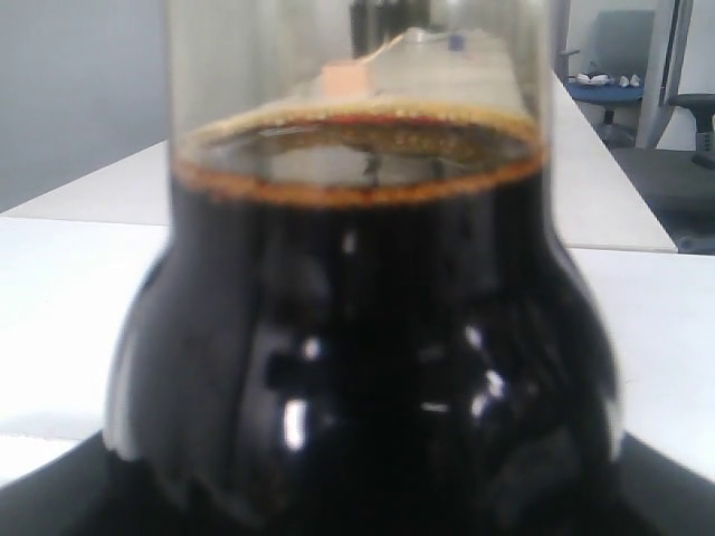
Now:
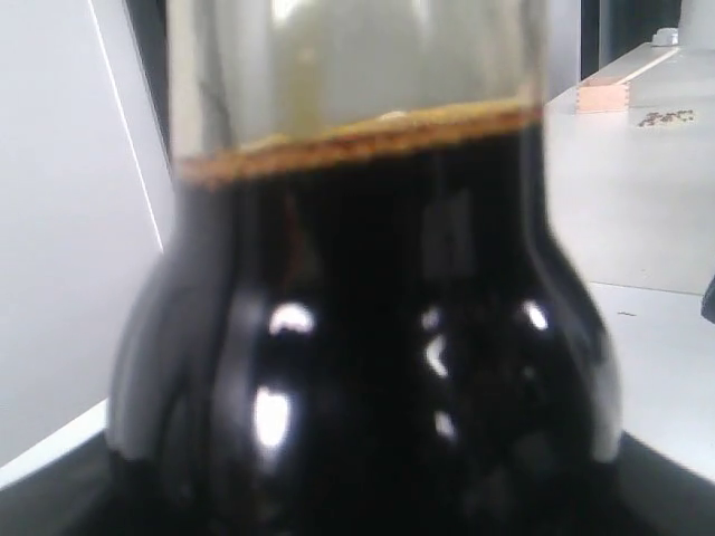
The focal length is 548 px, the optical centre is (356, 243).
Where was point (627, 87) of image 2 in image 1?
[366, 69]
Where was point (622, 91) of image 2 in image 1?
[363, 72]
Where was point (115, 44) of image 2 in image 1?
out of view
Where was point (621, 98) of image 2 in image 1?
[362, 78]
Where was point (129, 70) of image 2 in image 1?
out of view
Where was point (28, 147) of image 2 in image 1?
out of view
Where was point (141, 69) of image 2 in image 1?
out of view
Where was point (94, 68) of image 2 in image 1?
out of view
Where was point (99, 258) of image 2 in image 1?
out of view
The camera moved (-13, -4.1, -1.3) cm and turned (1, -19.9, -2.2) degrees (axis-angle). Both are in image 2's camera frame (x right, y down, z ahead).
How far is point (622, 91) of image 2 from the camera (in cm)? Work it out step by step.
In image 1: (363, 72)
Lens distortion: small
With the camera's turn undone = (363, 72) rotated by (-1, 19.9, 2.2) degrees = (569, 75)
Shift in x = 569 − 622 = -53 px
Pixels from centre = 569 − 356 = 213 px
Depth = (focal length × move right − pixels from centre × move ahead) ÷ shift = (548 × (-13) − 213 × (-1.3)) ÷ (-53) = (-7124 − (-276.9)) ÷ (-53) = -6847.1 ÷ (-53) = 129.2 cm
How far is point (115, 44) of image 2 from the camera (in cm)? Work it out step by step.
In image 1: out of view, so can't triangulate
Depth ≈ 90.9 cm
